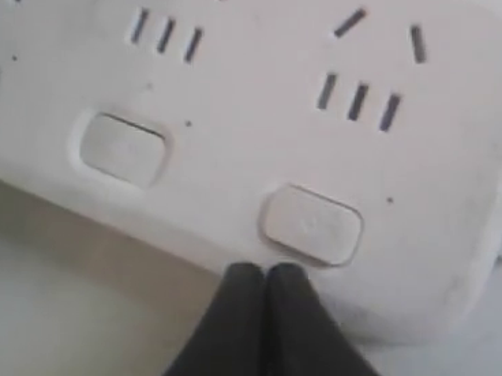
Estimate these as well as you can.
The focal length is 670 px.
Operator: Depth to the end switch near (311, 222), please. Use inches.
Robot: 4.7 inches
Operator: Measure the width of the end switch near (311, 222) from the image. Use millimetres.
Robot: 11 millimetres
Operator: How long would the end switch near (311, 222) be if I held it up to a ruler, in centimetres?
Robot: 1.8 centimetres
